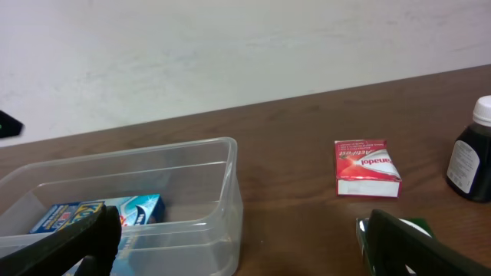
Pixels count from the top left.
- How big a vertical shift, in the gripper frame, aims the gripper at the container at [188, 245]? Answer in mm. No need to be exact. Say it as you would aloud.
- one hundred millimetres down
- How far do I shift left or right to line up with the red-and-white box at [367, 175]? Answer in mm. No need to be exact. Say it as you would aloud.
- one hundred forty-six millimetres right
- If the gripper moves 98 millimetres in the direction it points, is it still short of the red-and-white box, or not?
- yes
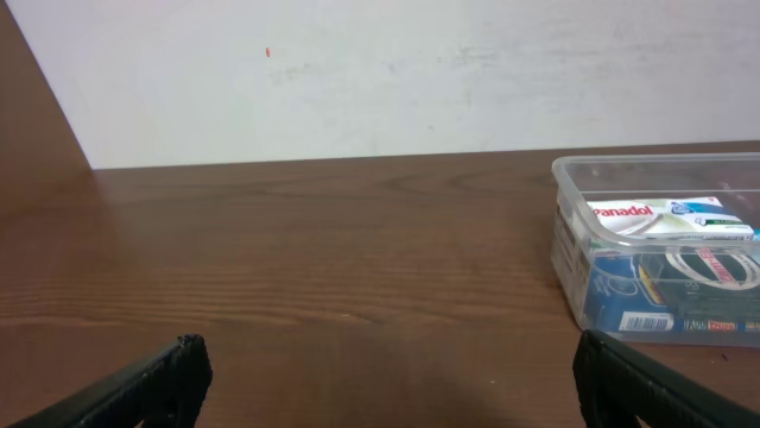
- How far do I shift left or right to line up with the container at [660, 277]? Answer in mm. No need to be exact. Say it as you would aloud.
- one hundred eighty-seven millimetres right
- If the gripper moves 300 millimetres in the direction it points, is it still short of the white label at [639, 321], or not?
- no
